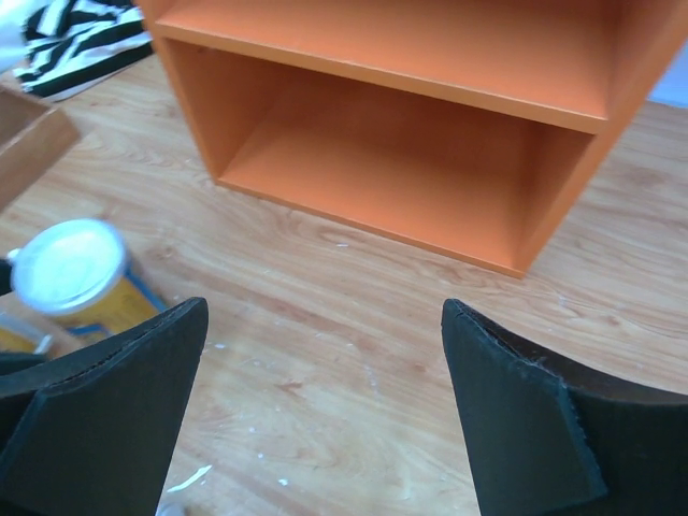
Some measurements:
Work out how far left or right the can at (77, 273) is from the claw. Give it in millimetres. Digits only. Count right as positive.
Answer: -153
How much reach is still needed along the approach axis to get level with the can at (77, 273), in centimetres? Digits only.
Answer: 7.2
